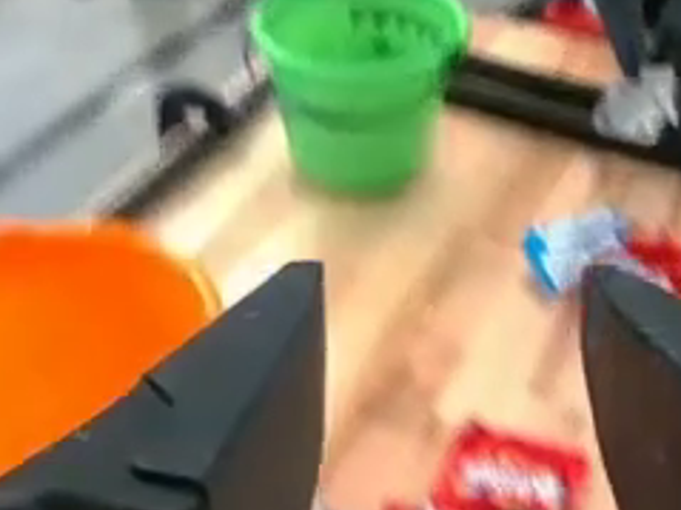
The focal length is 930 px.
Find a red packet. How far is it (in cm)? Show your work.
Location: (514, 474)
Opposite edges: (446, 463), (578, 498)
Size in the image = sqrt((578 - 446)^2 + (498 - 463)^2) = 137 px
True size ≈ 7.7 cm
Depth = focal length * true size / size in the image = 930 * 7.7 / 137 = 52.3 cm
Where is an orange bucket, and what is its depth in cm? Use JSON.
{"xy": [7, 349], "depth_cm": 50.5}
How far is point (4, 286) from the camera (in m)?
0.50
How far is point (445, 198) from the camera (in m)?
0.75
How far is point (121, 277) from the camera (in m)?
0.51
